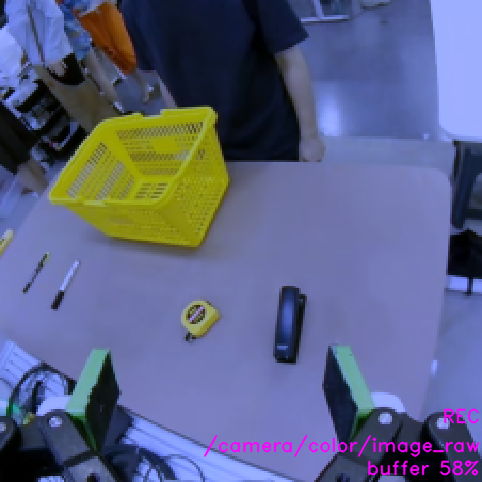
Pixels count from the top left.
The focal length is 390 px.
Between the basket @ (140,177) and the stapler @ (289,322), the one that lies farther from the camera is the basket.
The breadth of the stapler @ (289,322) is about 1.6 inches.
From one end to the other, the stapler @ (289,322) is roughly 4.7 inches.
